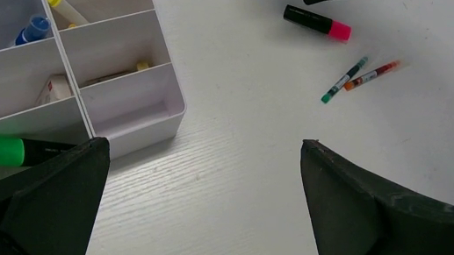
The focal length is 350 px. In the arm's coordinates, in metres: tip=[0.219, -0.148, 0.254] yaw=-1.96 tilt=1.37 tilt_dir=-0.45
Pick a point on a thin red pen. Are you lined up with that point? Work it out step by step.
Thin red pen: pixel (371, 74)
Where the gripper would land, going straight down: (155, 227)
Offset right in the picture ≈ 0.299 m
Offset up in the picture ≈ 0.224 m
Picture right, in the arm's axes = (cos(yaw), sin(yaw)) = (cos(-1.96), sin(-1.96)) = (-0.379, -0.925)
Picture up, in the arm's axes = (-sin(yaw), cos(yaw)) = (0.925, -0.379)
Move = offset right × picture right + offset up × picture up = 0.299 × (-0.379, -0.925) + 0.224 × (0.925, -0.379) = (0.094, -0.361) m
Target = tip + move = (0.219, -0.148) + (0.094, -0.361) = (0.313, -0.509) m
Distance to move = √(0.094² + (-0.361)²) = 0.373 m
Lined up (within 0.02 m)? 0.373 ≥ 0.02, so no
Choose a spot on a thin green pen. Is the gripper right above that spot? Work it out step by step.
Thin green pen: pixel (343, 79)
Where the gripper would land, going straight down: (155, 227)
Offset right in the picture ≈ 0.249 m
Offset up in the picture ≈ 0.209 m
Picture right, in the arm's axes = (cos(yaw), sin(yaw)) = (cos(-1.96), sin(-1.96)) = (-0.379, -0.925)
Picture up, in the arm's axes = (-sin(yaw), cos(yaw)) = (0.925, -0.379)
Move = offset right × picture right + offset up × picture up = 0.249 × (-0.379, -0.925) + 0.209 × (0.925, -0.379) = (0.099, -0.310) m
Target = tip + move = (0.219, -0.148) + (0.099, -0.310) = (0.318, -0.458) m
Distance to move = √(0.099² + (-0.310)²) = 0.325 m
Lined up (within 0.02 m)? 0.325 ≥ 0.02, so no
